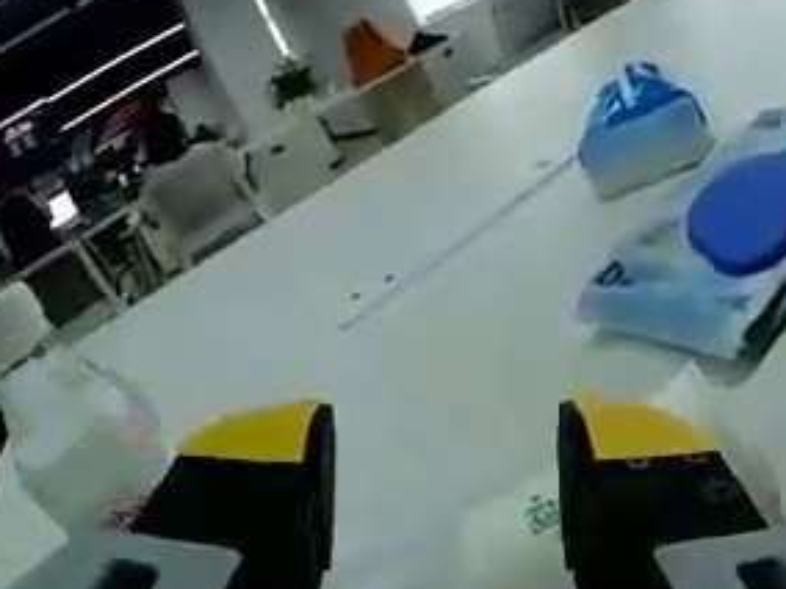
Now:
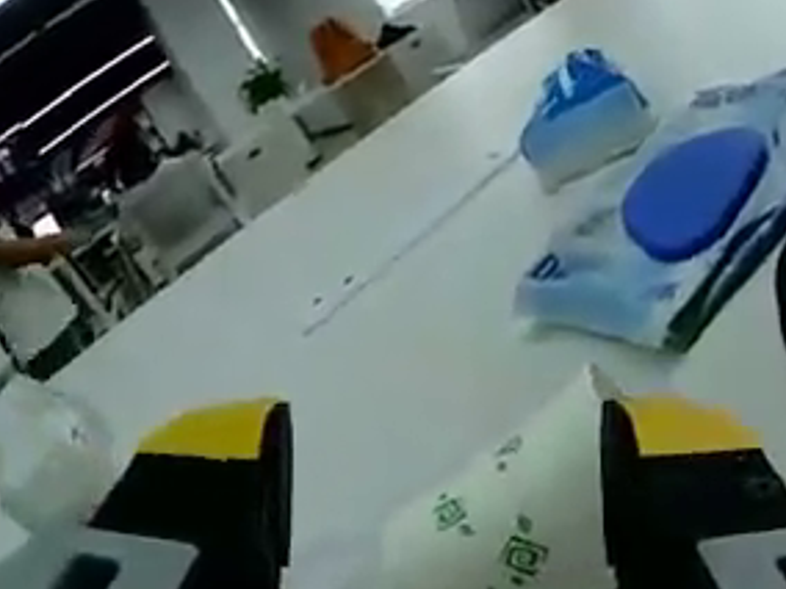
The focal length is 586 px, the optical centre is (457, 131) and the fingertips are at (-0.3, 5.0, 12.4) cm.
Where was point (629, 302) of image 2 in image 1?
[701, 312]
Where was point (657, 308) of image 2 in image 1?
[731, 318]
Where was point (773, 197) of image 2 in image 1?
out of view
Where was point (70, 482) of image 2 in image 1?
[107, 466]
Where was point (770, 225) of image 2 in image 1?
out of view
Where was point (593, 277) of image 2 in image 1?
[658, 287]
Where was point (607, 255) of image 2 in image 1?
[672, 266]
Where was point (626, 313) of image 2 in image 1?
[698, 323]
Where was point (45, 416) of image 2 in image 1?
[85, 389]
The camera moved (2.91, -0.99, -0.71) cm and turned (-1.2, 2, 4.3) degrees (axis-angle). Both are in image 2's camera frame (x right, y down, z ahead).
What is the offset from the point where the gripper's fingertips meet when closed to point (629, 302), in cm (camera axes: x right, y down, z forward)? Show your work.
In image 1: (701, 312)
Lens distortion: too large to triangulate
Estimated depth ≈ 25.7 cm
Right of the camera ≈ 8.0 cm
Down from the camera ≈ 8.0 cm
Offset = (right, down, depth) − fingertips = (8.0, 8.0, 25.7) − (-0.3, 5.0, 12.4) = (8.3, 3.0, 13.3) cm
Is that point where the fingertips would close? no
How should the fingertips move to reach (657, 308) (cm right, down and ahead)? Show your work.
In image 1: (731, 318)
Lens distortion: too large to triangulate
Estimated depth ≈ 24.3 cm
Right of the camera ≈ 8.9 cm
Down from the camera ≈ 7.9 cm
Offset = (right, down, depth) − fingertips = (8.9, 7.9, 24.3) − (-0.3, 5.0, 12.4) = (9.2, 2.9, 11.9) cm
Is that point where the fingertips would close? no
